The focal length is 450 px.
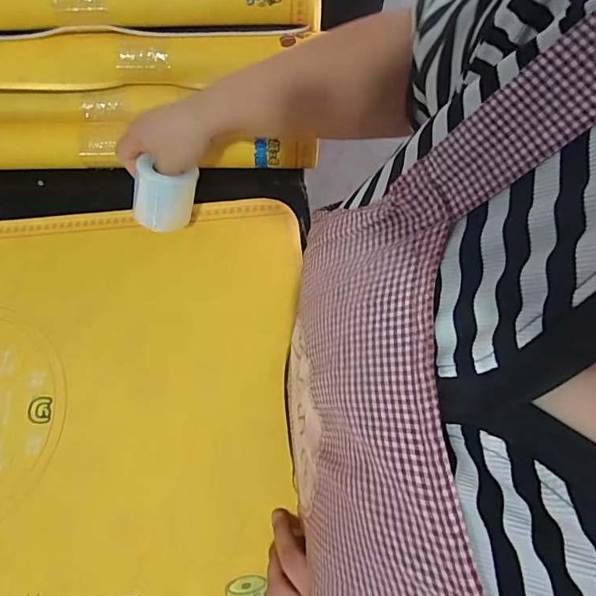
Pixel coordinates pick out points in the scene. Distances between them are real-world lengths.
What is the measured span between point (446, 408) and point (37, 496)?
453 mm

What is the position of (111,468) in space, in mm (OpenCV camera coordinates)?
(-202, 179, 487)

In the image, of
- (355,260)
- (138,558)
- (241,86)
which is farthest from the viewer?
(138,558)

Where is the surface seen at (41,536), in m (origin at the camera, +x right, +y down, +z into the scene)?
(-0.259, 0.237, 0.459)

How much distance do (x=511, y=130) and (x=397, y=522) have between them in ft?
0.60

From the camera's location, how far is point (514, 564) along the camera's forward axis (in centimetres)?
18.0

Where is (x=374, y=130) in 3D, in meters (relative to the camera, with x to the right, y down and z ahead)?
(0.070, -0.159, 0.409)

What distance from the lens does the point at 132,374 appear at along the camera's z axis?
52.4 centimetres

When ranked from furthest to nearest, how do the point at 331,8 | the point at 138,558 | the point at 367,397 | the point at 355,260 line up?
the point at 331,8
the point at 138,558
the point at 355,260
the point at 367,397

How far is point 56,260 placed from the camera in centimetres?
52.8

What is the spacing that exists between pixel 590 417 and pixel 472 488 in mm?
55

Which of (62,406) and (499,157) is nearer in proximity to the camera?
(499,157)

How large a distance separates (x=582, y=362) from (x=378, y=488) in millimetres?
111

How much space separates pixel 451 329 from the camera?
208 millimetres

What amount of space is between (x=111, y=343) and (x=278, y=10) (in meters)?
0.43

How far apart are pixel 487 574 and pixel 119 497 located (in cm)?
40.2

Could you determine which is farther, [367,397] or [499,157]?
[367,397]

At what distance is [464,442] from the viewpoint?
0.20 metres

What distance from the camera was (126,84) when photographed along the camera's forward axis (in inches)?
20.84

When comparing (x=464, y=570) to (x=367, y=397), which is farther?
(x=367, y=397)

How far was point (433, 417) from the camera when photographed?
0.20 metres

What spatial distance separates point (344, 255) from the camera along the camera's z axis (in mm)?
268

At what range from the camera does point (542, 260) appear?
18.1 cm
